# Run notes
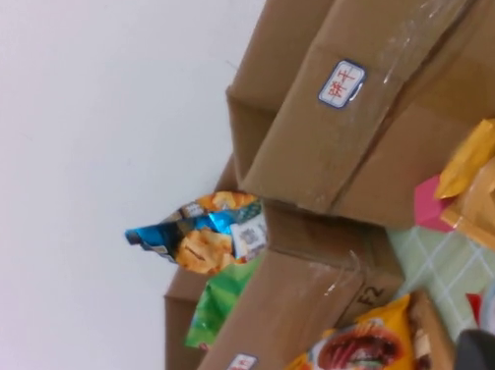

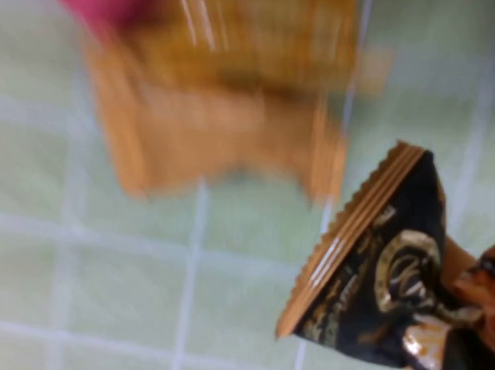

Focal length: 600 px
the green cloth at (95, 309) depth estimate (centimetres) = 25.8
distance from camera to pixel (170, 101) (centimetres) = 22.1
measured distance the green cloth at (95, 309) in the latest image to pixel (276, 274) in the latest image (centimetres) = 7.9
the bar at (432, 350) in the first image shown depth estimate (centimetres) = 49.6
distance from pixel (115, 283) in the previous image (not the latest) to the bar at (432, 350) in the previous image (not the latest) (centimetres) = 49.7
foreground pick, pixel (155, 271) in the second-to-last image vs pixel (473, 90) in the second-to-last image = pixel (473, 90) in the second-to-last image
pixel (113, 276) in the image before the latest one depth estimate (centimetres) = 84.7
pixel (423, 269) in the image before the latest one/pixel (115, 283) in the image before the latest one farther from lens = pixel (115, 283) in the image before the latest one
